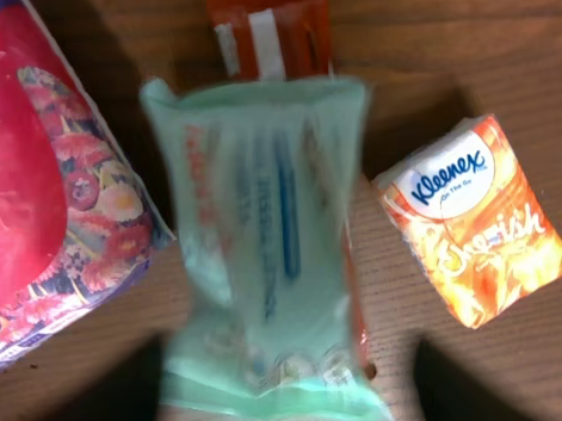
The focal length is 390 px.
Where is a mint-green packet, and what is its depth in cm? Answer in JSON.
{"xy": [260, 137], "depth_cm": 12.7}
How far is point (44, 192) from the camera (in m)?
0.115
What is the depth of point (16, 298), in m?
0.119
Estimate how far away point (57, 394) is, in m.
0.065
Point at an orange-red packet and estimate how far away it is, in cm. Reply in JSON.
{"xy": [458, 200], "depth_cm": 14.7}
